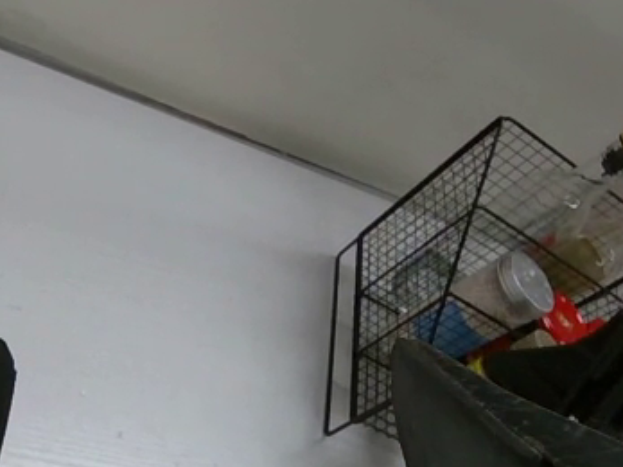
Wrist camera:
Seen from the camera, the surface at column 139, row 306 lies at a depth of 22.4 in.
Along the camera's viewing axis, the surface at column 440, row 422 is 4.7 in out.
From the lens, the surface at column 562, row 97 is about 33.9 in away.
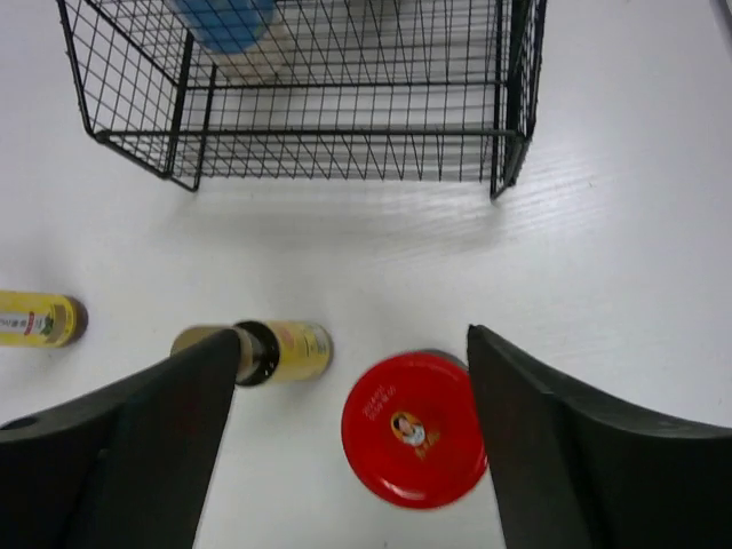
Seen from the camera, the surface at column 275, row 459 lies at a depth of 13.2 in.
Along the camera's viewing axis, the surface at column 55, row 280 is 15.2 in out.
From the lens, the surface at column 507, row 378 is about 4.1 in away.
